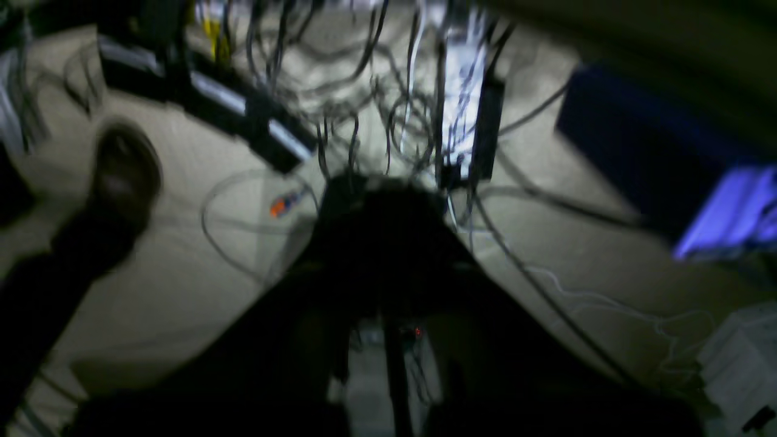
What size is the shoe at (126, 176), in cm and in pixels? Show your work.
Actual span ≈ 19.1 cm
Opposite edges: (120, 219), (135, 125)
Apparent span = √((135 - 120)² + (219 - 125)²) = 95 px
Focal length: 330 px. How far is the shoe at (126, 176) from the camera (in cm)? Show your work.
Distance = focal length · actual span / apparent span = 330 · 19.1 / 95 = 66.3 cm
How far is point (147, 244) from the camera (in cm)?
76.6
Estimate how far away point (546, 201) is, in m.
0.837
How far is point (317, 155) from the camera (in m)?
0.673
